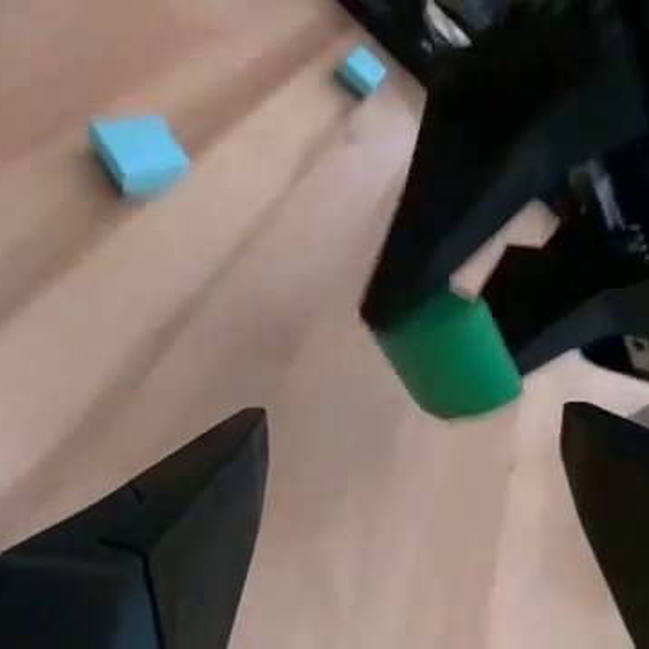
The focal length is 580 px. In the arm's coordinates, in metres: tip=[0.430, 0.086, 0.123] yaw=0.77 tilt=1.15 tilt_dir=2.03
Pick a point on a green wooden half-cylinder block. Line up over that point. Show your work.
Green wooden half-cylinder block: pixel (446, 350)
Going straight down, the gripper lands at: (165, 586)
Gap right in the image ≈ 0.013 m
Gap up in the image ≈ 0.024 m
Image right, in the arm's axes = (cos(yaw), sin(yaw)) = (cos(0.77), sin(0.77)) = (0.718, 0.696)
Image up, in the arm's axes = (-sin(yaw), cos(yaw)) = (-0.696, 0.718)
Move = gap right × image right + gap up × image up = 0.013 × (0.718, 0.696) + 0.024 × (-0.696, 0.718) = (-0.007, 0.026) m
New position = tip + move = (0.430, 0.086) + (-0.007, 0.026) = (0.423, 0.112) m
Length of the move = √((-0.007)² + 0.026²) = 0.027 m
Lined up to begin with (within 0.02 m)? 0.027 ≥ 0.02, so no
